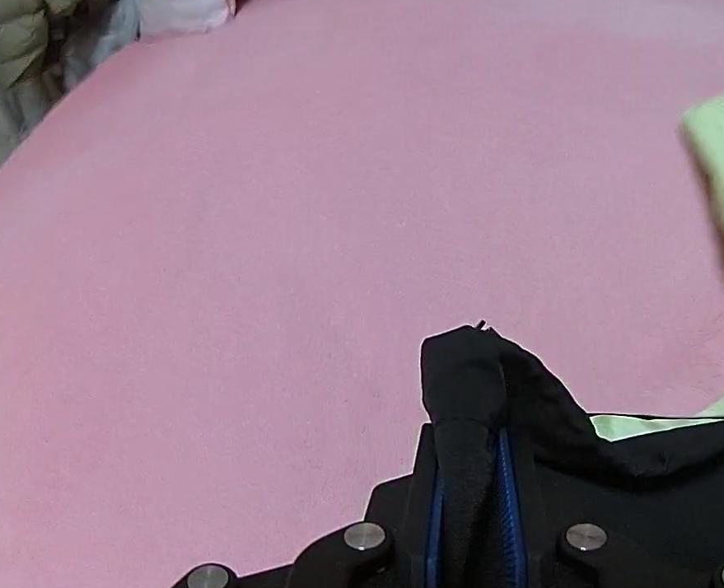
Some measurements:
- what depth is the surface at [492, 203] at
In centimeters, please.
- 28.1 cm
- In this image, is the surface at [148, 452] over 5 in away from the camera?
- yep
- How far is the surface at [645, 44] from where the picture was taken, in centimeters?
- 40.2 cm
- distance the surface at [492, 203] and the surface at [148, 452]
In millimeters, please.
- 229 mm
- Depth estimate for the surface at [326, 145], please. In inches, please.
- 15.0 in
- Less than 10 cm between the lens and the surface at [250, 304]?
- nope
